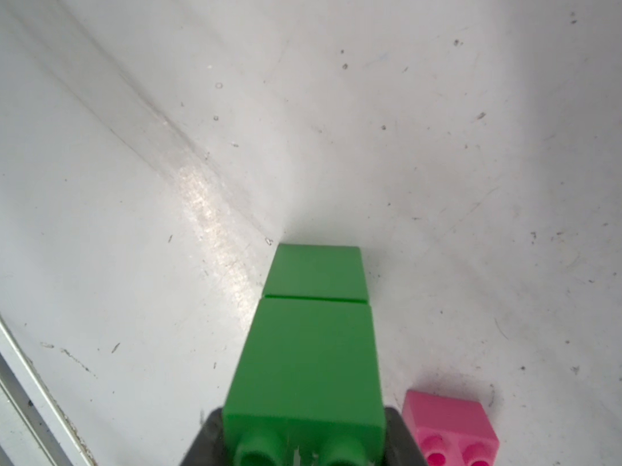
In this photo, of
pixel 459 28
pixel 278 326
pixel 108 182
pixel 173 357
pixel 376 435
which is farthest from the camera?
pixel 173 357

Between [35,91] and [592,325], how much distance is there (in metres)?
0.223

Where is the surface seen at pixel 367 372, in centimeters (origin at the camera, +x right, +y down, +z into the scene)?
(1.2, 2.8, 8.4)

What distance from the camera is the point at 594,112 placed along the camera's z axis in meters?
0.127

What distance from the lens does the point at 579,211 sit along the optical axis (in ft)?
0.451

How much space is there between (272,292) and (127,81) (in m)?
0.086

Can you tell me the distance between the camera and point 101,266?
0.154 metres

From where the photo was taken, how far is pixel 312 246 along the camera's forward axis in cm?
14.5

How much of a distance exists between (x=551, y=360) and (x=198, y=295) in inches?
5.62

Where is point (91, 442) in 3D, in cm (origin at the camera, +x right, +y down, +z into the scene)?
(-10.3, 9.1, 18.4)

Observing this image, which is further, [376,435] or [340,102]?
[340,102]

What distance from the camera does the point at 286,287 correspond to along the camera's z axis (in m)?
0.117

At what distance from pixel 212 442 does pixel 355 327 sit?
0.132ft

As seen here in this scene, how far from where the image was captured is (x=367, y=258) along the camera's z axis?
5.79 inches

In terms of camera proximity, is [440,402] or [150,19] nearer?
[150,19]

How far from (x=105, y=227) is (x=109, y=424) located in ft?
0.297

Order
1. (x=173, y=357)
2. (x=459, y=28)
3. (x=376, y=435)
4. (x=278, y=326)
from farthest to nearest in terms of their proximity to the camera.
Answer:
(x=173, y=357), (x=459, y=28), (x=278, y=326), (x=376, y=435)

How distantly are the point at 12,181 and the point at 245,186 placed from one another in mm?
91

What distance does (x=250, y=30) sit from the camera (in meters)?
0.124

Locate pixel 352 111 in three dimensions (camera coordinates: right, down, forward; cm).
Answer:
(1.4, -3.9, 13.0)

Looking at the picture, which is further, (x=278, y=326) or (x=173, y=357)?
(x=173, y=357)

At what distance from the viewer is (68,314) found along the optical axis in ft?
0.533

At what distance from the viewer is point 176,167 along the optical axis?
0.140m
